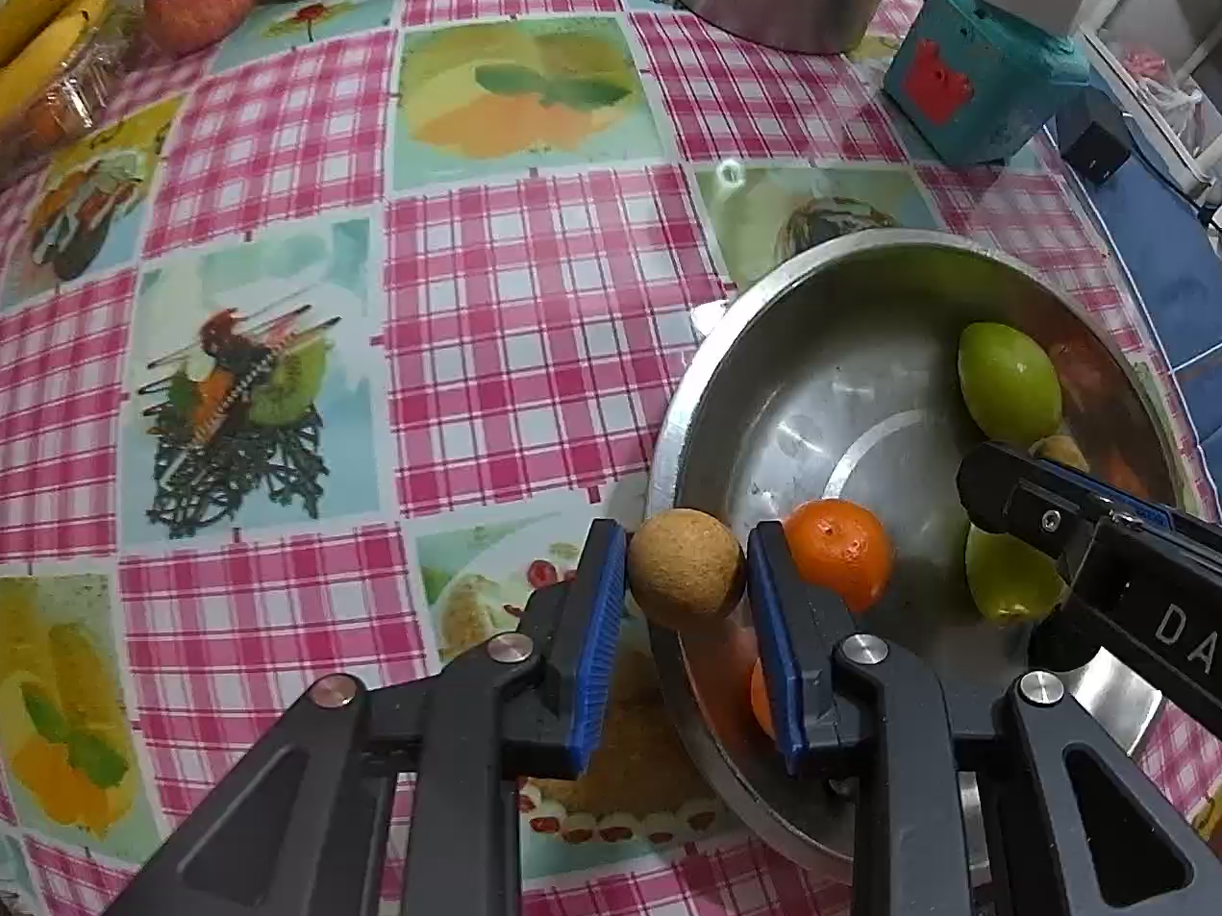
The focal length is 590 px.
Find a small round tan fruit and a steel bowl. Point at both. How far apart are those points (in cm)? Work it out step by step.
Small round tan fruit: at (686, 567), depth ≈ 11.7 cm
Steel bowl: at (728, 320), depth ≈ 17.6 cm
Difference across the image ≈ 5.8 cm
Depth difference = 17.6 − 11.7 = 5.9 cm
Straight-line distance = √(difference across the image² + depth difference²) = √(5.8² + 5.9²) = 8.3 cm
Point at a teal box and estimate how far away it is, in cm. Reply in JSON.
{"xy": [983, 89], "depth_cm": 23.2}
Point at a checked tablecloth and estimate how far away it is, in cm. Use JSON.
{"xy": [516, 301], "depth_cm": 20.0}
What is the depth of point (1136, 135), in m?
0.375
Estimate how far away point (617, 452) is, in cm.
18.8
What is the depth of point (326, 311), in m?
0.185
